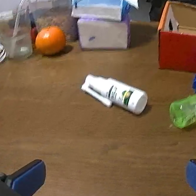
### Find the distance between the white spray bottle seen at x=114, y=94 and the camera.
0.292 metres.

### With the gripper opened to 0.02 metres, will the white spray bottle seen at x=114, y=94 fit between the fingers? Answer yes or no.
No.

